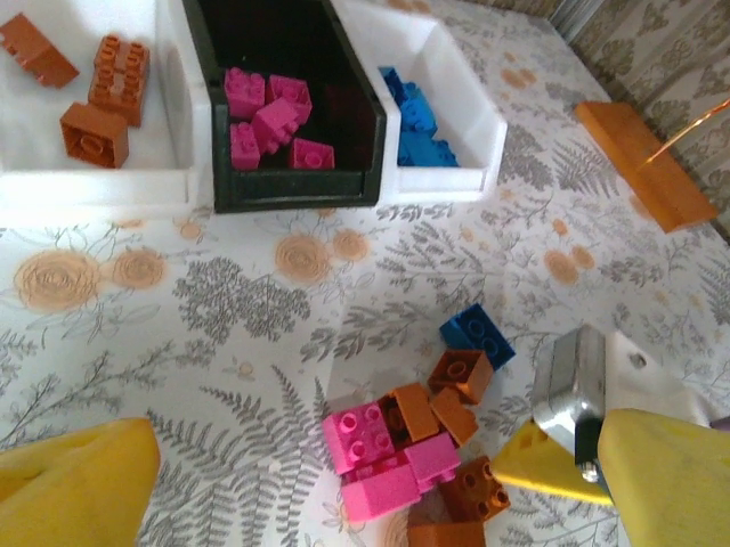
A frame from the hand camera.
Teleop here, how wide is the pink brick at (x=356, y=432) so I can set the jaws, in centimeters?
3.5
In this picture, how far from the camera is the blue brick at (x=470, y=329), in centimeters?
32.9
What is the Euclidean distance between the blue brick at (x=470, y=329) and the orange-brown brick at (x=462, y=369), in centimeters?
3.8
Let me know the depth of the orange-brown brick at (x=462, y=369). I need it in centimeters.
30.3
